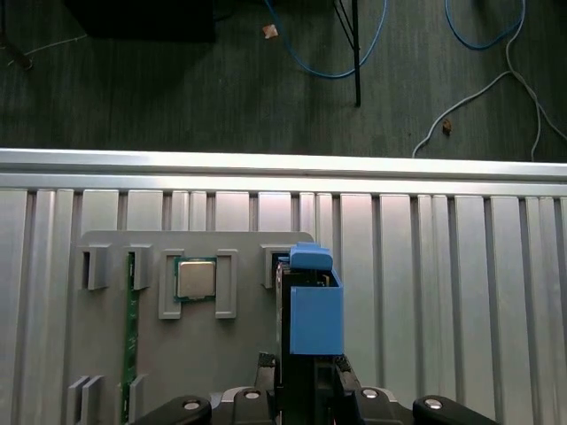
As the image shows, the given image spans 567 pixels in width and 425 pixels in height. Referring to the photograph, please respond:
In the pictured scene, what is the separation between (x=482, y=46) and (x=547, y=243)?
4.168ft

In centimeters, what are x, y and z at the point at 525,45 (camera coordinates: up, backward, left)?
(66.2, -134.2, -93.8)

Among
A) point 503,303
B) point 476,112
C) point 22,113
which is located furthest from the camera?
point 476,112

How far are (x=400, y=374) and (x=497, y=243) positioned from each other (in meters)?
0.164

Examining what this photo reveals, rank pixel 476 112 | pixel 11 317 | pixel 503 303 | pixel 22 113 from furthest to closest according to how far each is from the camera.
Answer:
1. pixel 476 112
2. pixel 22 113
3. pixel 503 303
4. pixel 11 317

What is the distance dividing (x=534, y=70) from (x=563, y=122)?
228 millimetres

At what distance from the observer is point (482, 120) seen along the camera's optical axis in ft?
4.217

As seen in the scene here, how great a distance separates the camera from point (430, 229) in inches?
13.63

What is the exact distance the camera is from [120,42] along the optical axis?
1166 mm

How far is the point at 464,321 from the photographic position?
13.39 inches

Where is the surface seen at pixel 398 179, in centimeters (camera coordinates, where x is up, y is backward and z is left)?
(3.8, -35.3, -11.6)

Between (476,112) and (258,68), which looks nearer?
(258,68)

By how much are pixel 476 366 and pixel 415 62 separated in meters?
1.220

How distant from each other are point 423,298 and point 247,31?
1.169 meters

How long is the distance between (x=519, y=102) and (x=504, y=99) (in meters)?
0.062

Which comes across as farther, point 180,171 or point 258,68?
point 258,68

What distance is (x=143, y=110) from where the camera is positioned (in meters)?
1.148

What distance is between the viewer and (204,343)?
0.304 meters

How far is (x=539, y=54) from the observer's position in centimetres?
134.4

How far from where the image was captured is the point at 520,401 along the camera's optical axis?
33.7 cm

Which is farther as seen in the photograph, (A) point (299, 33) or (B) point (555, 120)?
(B) point (555, 120)

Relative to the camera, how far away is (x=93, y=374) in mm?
292

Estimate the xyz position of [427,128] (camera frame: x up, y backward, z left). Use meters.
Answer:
(0.316, -1.257, -0.519)
